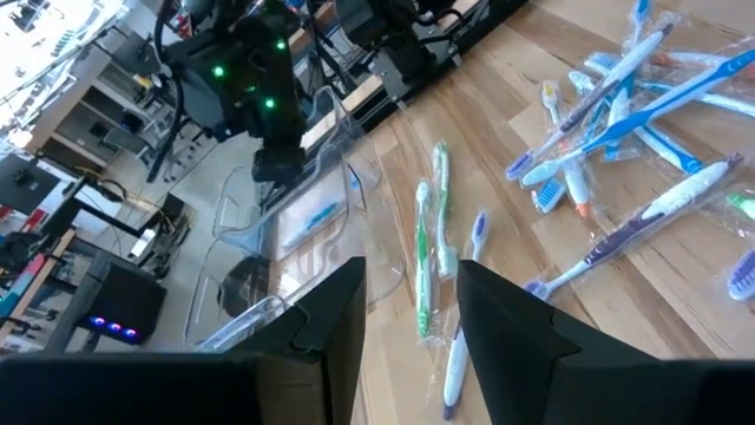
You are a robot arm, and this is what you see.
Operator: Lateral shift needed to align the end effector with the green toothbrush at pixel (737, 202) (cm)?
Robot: The side offset from the fingertips to the green toothbrush at pixel (737, 202) works out to 21.2 cm to the right.
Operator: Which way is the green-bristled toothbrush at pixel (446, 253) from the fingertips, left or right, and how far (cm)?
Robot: The horizontal offset in the image from the tool tip to the green-bristled toothbrush at pixel (446, 253) is 5.4 cm to the right.
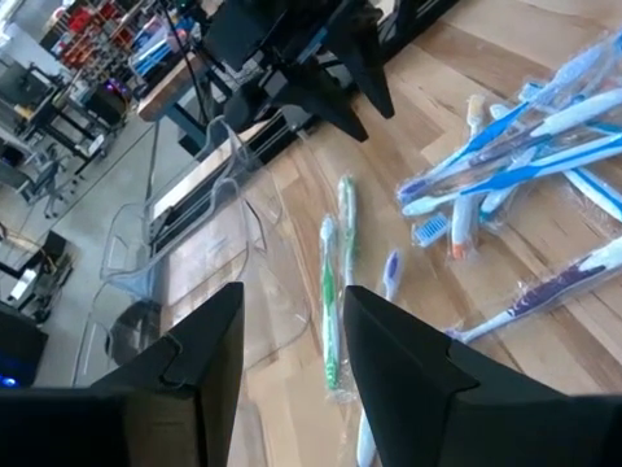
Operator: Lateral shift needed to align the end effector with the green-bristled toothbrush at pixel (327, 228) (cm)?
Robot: The side offset from the fingertips to the green-bristled toothbrush at pixel (327, 228) works out to 6.1 cm to the right.
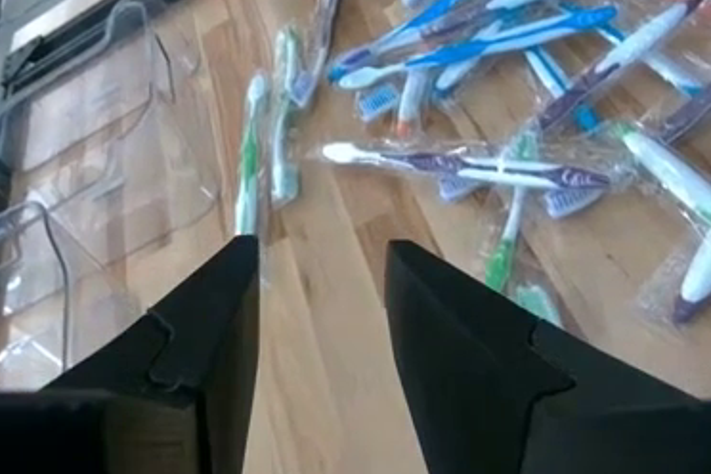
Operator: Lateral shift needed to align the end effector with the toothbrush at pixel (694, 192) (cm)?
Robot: The side offset from the fingertips to the toothbrush at pixel (694, 192) works out to 18.9 cm to the right.
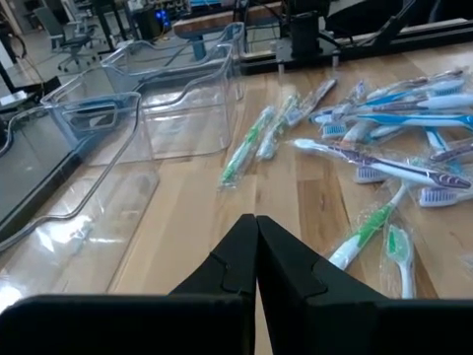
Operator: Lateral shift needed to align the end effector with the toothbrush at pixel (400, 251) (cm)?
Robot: The side offset from the fingertips to the toothbrush at pixel (400, 251) works out to 12.1 cm to the right.
